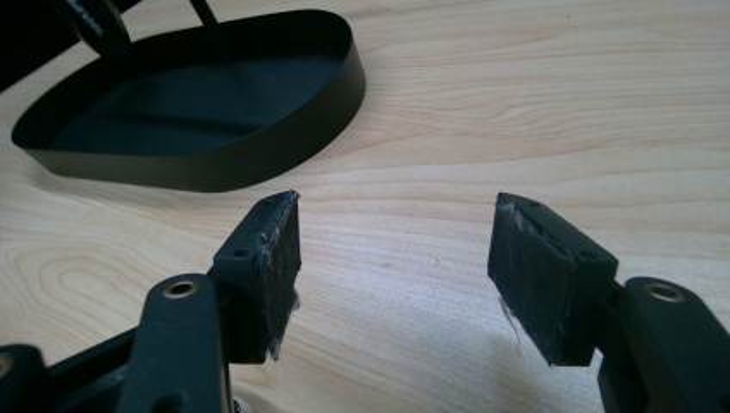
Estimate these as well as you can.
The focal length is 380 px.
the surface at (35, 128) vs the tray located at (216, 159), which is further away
the surface at (35, 128)
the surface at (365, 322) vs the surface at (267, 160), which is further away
the surface at (267, 160)
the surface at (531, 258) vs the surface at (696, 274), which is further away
the surface at (696, 274)
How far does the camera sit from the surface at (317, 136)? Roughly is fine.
204 mm
